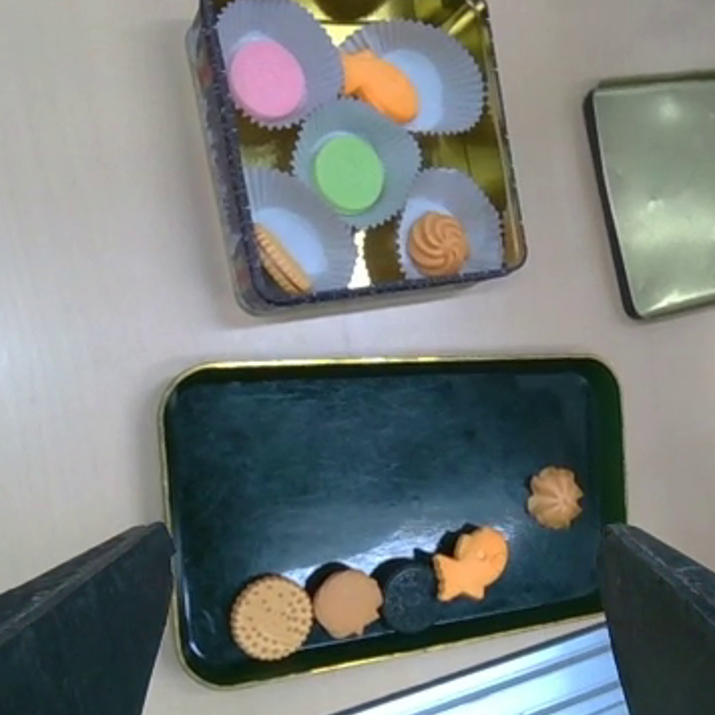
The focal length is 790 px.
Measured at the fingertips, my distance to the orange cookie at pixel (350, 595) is 33 cm.
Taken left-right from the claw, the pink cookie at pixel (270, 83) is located 8 cm to the left.
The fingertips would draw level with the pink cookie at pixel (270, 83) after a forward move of 36 cm.
